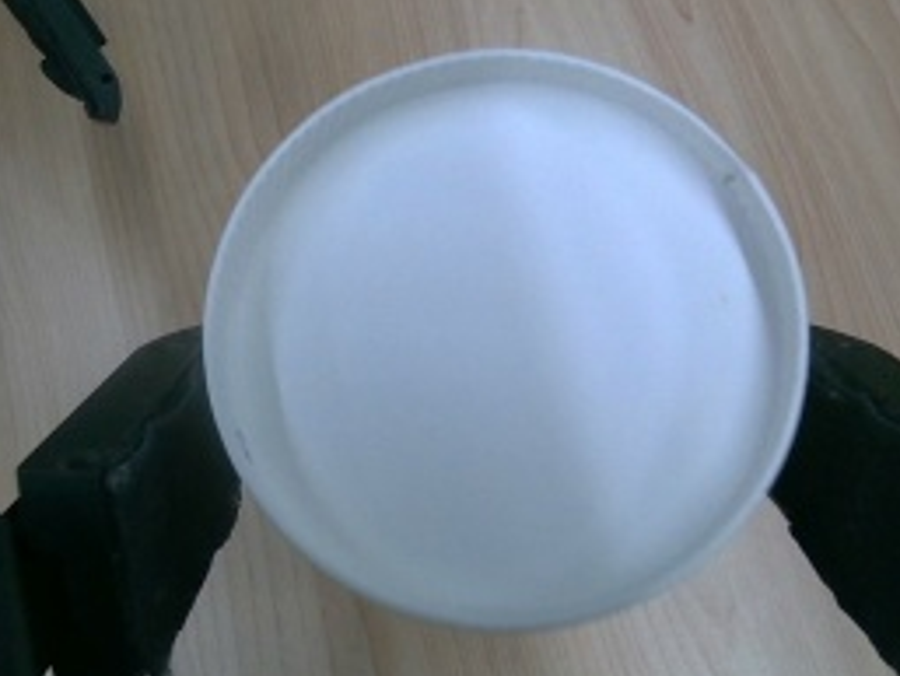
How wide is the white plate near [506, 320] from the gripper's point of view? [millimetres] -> around 60 millimetres
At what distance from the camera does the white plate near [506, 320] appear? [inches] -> around 3.1 inches
